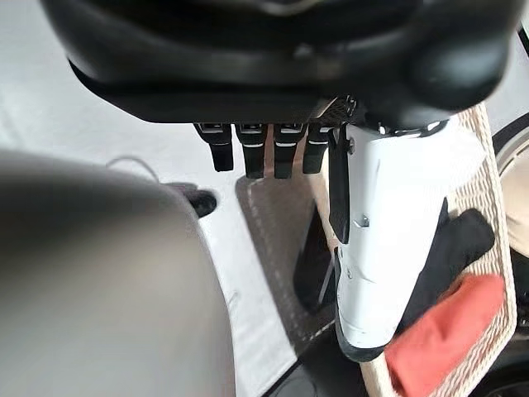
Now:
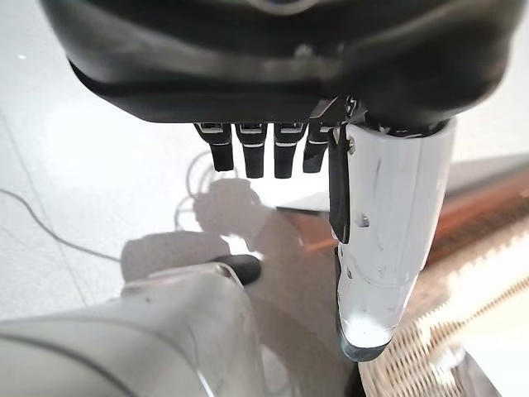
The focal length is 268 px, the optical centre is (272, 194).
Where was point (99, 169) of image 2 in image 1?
[67, 66]
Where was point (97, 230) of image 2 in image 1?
[68, 128]
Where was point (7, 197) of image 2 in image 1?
out of view
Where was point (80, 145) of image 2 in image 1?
[44, 38]
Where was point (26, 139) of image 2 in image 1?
out of view
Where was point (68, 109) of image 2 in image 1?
out of view
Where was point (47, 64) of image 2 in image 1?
out of view
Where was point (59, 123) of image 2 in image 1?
out of view
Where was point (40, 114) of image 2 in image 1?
out of view
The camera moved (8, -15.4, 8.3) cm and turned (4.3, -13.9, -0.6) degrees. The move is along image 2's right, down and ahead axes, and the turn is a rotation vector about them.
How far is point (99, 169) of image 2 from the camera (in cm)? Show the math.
Same point in image 1: (67, 66)
Lens distortion: small
Corrected for the turn = (67, 66) rotated by (-4.3, 13.9, 0.6) degrees = (161, 103)
Disparity in y = 103 - 169 = -66 px
Pixels from centre = 103 - 194 = -91 px
Depth = (focal length · move down - pixels from centre · move ahead) / disparity = (268 · (-15.4) - (-91) · 8.3) / (-66) = (-4127.2 - (-755.3)) / (-66) = -3371.9 / (-66) = 51.1 cm
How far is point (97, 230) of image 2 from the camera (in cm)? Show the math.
Same point in image 1: (68, 128)
Lens distortion: small
Corrected for the turn = (68, 128) rotated by (-4.3, 13.9, 0.6) degrees = (159, 155)
Disparity in y = 155 - 230 = -75 px
Pixels from centre = 155 - 194 = -39 px
Depth = (focal length · move down - pixels from centre · move ahead) / disparity = (268 · (-15.4) - (-39) · 8.3) / (-75) = (-4127.2 - (-323.7)) / (-75) = -3803.5 / (-75) = 50.7 cm
